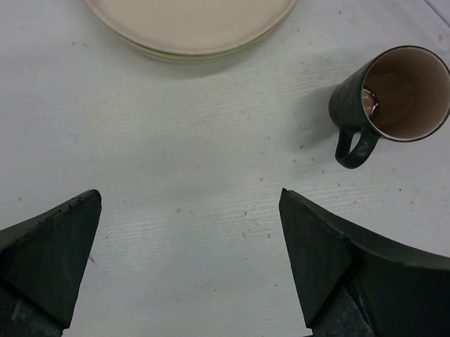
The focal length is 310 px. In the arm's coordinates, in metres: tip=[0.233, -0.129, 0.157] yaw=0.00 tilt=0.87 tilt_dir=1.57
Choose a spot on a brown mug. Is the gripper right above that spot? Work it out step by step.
Brown mug: pixel (395, 99)
Where the gripper would land: (193, 190)
Error right in the image ≈ 0.177 m
Error up in the image ≈ 0.082 m
Image right, in the arm's axes = (cos(yaw), sin(yaw)) = (cos(0.00), sin(0.00)) = (1.000, 0.000)
Image up, in the arm's axes = (-sin(yaw), cos(yaw)) = (0.000, 1.000)
Move = error right × image right + error up × image up = 0.177 × (1.000, 0.000) + 0.082 × (0.000, 1.000) = (0.177, 0.082) m
New position = tip + move = (0.233, -0.129) + (0.177, 0.082) = (0.410, -0.047) m
Length of the move = √(0.177² + 0.082²) = 0.195 m
Lined up (within 0.02 m)? 0.195 ≥ 0.02, so no
